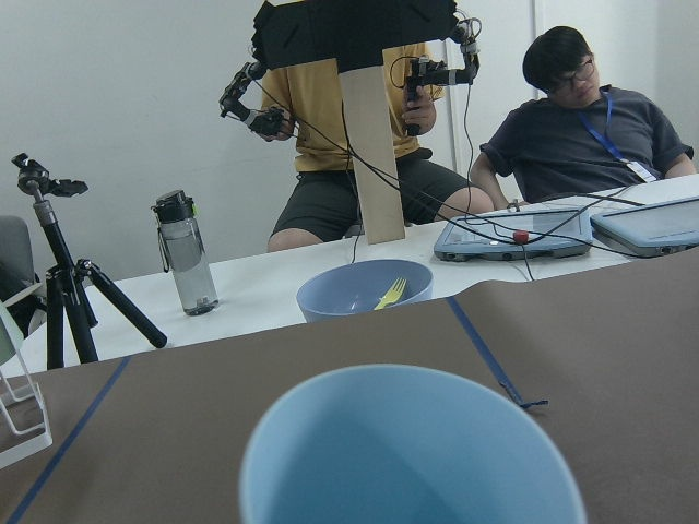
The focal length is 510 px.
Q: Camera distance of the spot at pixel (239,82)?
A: 1.234 metres
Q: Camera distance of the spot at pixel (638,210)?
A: 1.017 metres
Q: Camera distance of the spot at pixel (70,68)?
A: 2.148 metres
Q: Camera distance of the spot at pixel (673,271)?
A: 0.579 metres
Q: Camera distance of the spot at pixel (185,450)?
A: 0.427 metres
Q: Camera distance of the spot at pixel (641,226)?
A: 0.926 metres
